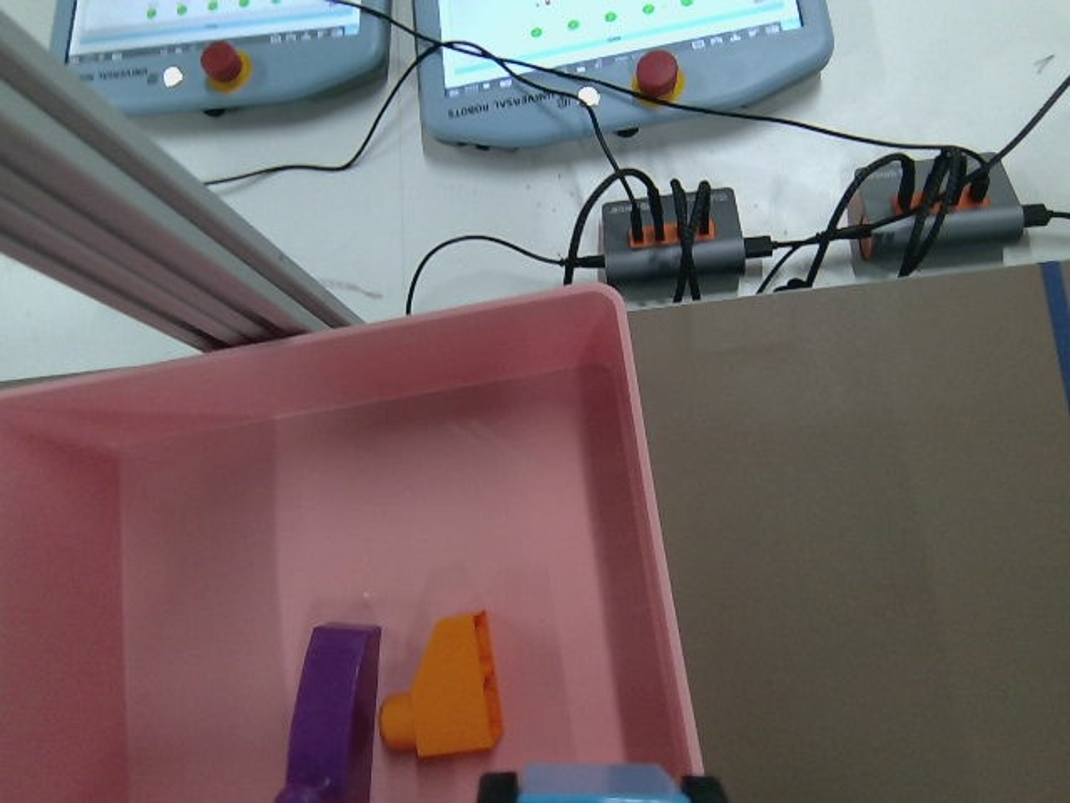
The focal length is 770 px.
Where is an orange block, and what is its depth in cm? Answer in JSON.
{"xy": [452, 710], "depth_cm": 37.7}
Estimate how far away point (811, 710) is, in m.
0.383
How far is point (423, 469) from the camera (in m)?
0.437
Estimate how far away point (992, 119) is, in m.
0.544
